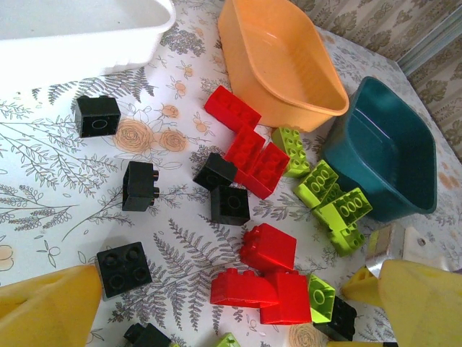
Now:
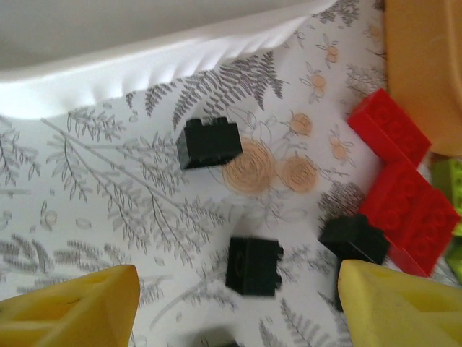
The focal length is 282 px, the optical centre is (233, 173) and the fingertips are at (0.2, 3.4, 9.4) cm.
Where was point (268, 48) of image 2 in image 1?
[137, 64]
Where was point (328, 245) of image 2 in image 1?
[200, 180]
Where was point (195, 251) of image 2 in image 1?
[96, 188]
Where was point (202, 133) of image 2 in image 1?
[90, 102]
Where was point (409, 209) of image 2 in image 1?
[252, 153]
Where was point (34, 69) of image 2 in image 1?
out of view
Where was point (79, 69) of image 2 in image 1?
out of view
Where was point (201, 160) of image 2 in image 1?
[92, 123]
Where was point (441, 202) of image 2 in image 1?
[275, 149]
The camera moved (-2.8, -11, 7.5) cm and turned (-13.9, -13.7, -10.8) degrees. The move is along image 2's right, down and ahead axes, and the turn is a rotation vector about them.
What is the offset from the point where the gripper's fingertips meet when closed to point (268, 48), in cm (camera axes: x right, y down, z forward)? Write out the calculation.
Match in image 1: (137, 64)
Lens distortion: small
Without the rotation = (137, 64) rotated by (13.9, 13.7, 10.8) degrees = (230, -29)
Parallax in y = -29 - 48 = -77 px
Pixels from centre = -29 - 173 = -202 px
Depth = (focal length * move down - pixels from centre * move ahead) / parallax = (282 * (-11) - (-202) * 7.5) / (-77) = (-3102 - (-1515)) / (-77) = -1587 / (-77) = 20.6 cm
Right of the camera = (x - centre x) * depth / focal length = (268 - 233) * 20.6 / 282 = 2.6 cm
Down from the camera = (y - centre y) * depth / focal length = (48 - 173) * 20.6 / 282 = -9.1 cm
Offset = (right, down, depth) - fingertips = (2.6, -9.1, 20.6) - (0.2, 3.4, 9.4) = (2.4, -12.5, 11.2) cm
Between the fingers? no
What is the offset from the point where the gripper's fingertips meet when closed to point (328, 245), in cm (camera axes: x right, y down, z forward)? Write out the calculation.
Match in image 1: (200, 180)
Lens distortion: small
Without the rotation = (200, 180) rotated by (13.9, 13.7, 10.8) degrees = (274, 111)
Parallax in y = 111 - 245 = -134 px
Pixels from centre = 111 - 173 = -62 px
Depth = (focal length * move down - pixels from centre * move ahead) / parallax = (282 * (-11) - (-62) * 7.5) / (-134) = (-3102 - (-465)) / (-134) = -2637 / (-134) = 19.7 cm
Right of the camera = (x - centre x) * depth / focal length = (328 - 233) * 19.7 / 282 = 6.6 cm
Down from the camera = (y - centre y) * depth / focal length = (245 - 173) * 19.7 / 282 = 5.0 cm
Offset = (right, down, depth) - fingertips = (6.6, 5.0, 19.7) - (0.2, 3.4, 9.4) = (6.4, 1.6, 10.3) cm
Between the fingers? no
